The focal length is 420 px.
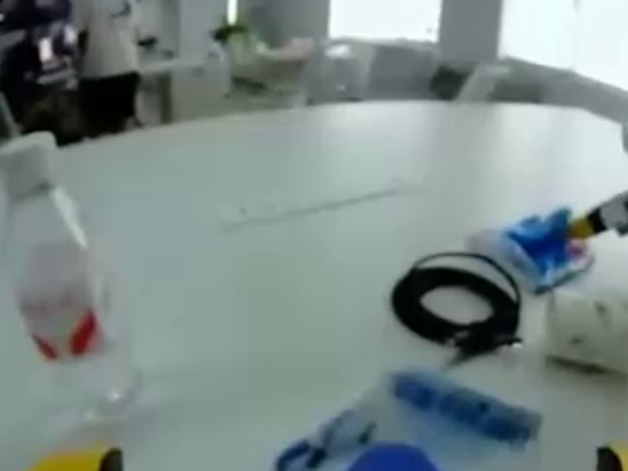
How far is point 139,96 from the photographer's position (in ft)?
8.295

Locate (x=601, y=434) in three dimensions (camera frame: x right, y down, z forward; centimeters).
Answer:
(18.9, 12.9, 20.2)

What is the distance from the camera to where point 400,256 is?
40.5 centimetres

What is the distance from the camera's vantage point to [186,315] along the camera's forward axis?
323 mm

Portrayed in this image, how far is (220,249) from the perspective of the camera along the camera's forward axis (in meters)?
0.418

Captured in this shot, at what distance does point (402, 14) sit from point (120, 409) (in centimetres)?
378.7

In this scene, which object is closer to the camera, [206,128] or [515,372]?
[515,372]

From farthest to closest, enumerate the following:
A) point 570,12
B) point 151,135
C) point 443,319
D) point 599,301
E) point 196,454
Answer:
point 570,12 → point 151,135 → point 443,319 → point 599,301 → point 196,454

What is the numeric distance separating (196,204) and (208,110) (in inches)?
104.43

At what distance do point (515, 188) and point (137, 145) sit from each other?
0.715 meters

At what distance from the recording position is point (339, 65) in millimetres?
2895

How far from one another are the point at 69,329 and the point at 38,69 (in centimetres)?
238.4

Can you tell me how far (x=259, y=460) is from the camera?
0.684ft

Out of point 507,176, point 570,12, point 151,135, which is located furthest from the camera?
point 570,12

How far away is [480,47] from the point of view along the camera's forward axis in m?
2.628

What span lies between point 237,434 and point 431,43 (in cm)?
345.0

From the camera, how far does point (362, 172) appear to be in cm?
62.3

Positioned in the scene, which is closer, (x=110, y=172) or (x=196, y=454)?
(x=196, y=454)

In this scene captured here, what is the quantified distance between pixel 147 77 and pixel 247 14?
354.5 cm

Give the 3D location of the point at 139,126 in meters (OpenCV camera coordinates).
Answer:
(-1.159, -0.739, 2.527)

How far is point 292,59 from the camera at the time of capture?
117.24 inches

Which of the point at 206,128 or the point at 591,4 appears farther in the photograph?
the point at 591,4

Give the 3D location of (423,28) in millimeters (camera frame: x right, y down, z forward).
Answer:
(866, -1763, 3100)
